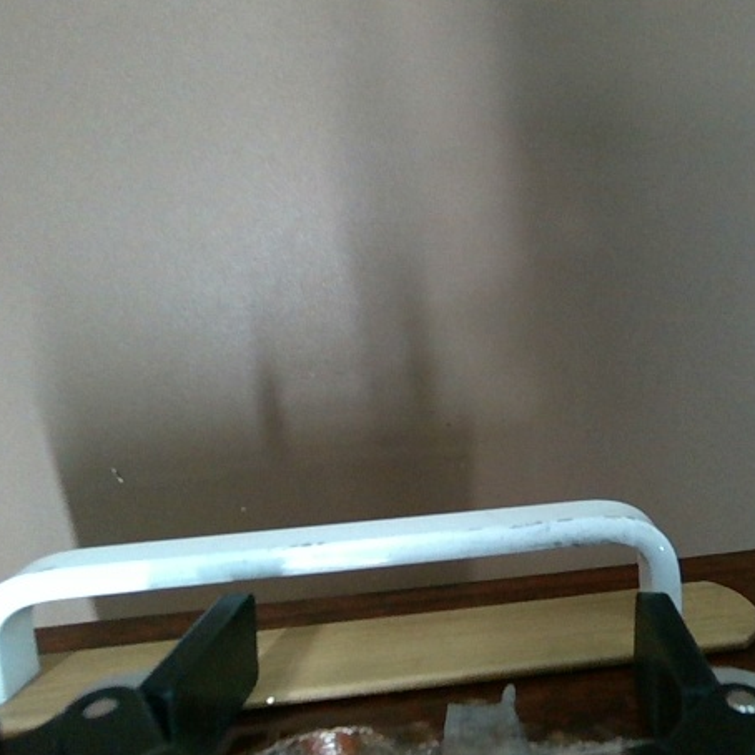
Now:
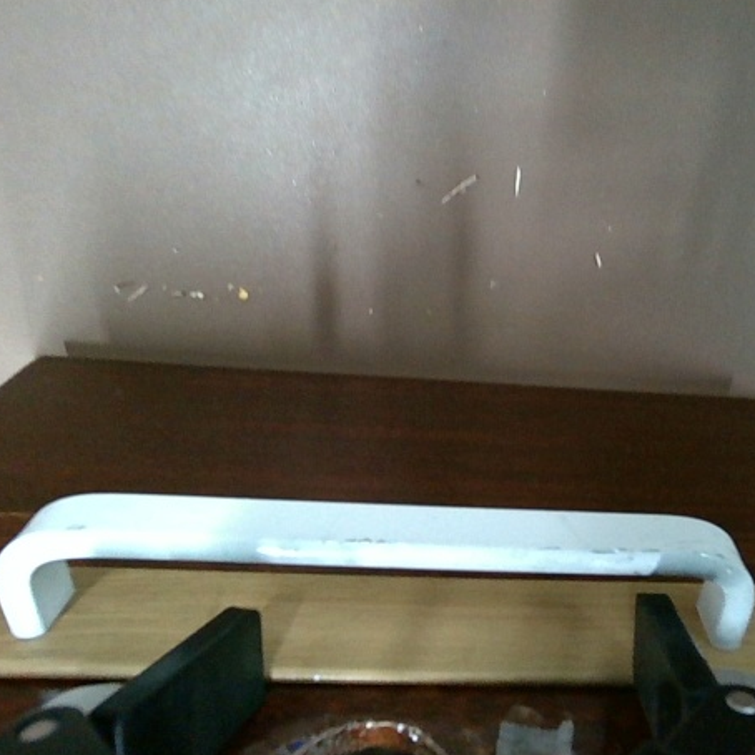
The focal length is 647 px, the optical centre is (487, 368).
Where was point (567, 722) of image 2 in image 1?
moved
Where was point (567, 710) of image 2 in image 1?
moved
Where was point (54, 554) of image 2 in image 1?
moved
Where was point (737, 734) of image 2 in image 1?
on the gripper
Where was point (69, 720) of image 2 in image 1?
on the gripper
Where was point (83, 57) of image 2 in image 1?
hidden
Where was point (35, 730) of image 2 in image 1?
on the gripper
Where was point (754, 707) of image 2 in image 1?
on the gripper
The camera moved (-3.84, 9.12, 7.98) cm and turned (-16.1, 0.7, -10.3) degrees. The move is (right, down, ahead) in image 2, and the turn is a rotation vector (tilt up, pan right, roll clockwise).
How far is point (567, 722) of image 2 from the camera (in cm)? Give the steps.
In image 1: it moved, so can't triangulate
Depth by eye ≈ 14.8 cm
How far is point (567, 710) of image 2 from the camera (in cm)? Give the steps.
In image 1: it moved, so can't triangulate
Depth by eye ≈ 15.0 cm
